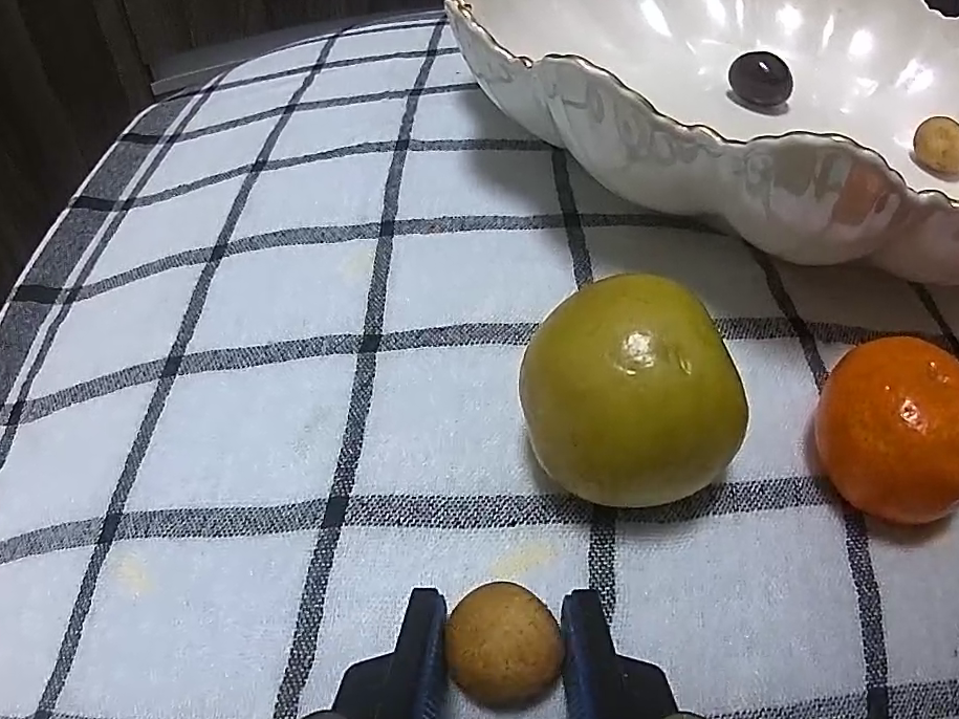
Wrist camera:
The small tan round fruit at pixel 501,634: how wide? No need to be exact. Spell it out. Two centimetres
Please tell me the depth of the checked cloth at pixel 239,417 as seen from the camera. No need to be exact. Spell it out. Sixteen centimetres
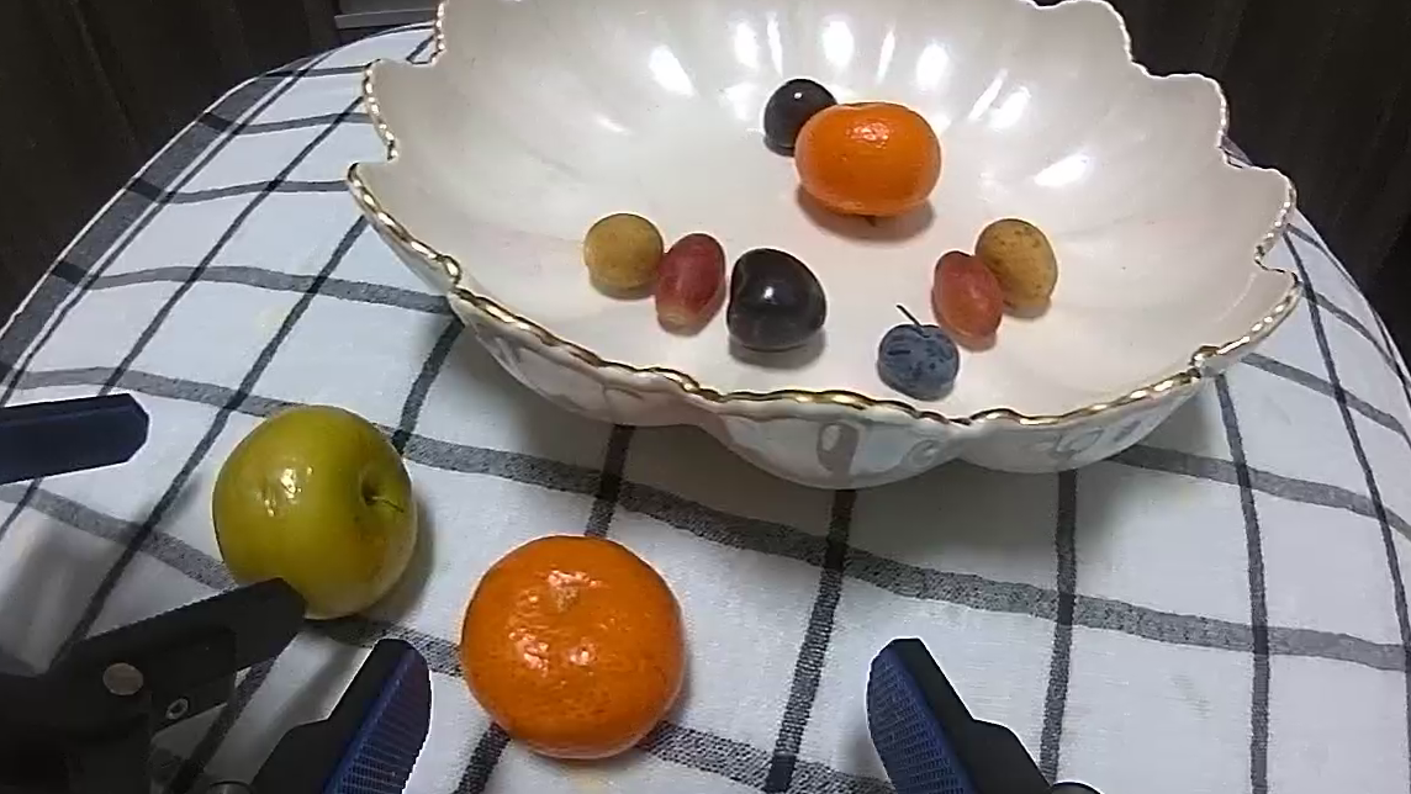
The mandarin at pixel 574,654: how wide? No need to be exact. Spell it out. Four centimetres
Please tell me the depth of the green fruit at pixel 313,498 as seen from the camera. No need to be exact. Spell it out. Fifteen centimetres
